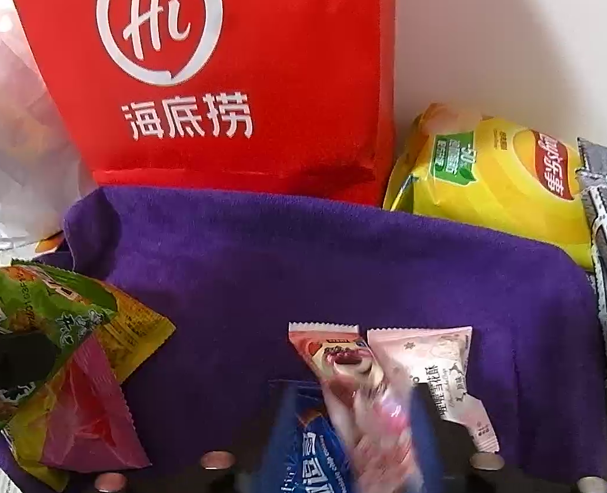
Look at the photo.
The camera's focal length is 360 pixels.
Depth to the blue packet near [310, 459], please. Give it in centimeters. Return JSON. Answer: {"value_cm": 12.8}
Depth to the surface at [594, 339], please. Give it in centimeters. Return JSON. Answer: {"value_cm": 12.9}
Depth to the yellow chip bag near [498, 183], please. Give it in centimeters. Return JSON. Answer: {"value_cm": 19.1}
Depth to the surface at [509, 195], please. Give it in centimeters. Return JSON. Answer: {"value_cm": 18.8}
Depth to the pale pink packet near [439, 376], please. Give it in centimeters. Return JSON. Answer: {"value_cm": 14.3}
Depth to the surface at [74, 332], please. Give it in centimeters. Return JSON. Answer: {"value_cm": 14.6}
